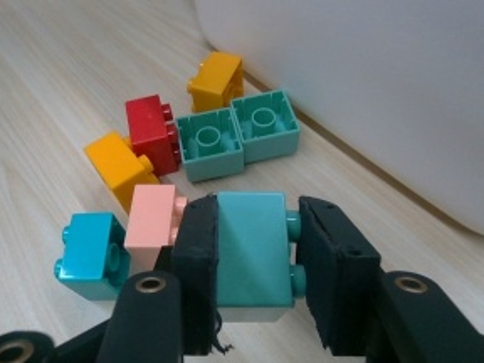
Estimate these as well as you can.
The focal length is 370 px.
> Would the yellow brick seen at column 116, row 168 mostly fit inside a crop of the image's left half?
yes
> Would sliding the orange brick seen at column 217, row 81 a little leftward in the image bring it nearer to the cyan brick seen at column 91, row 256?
yes
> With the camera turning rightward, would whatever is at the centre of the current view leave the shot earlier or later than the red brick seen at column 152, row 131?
later
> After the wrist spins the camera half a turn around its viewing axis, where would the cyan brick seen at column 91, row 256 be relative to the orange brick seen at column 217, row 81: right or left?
right
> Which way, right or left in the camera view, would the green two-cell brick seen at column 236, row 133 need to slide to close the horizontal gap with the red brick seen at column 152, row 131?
left
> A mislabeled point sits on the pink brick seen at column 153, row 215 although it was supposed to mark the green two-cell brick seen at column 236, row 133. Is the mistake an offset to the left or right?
left
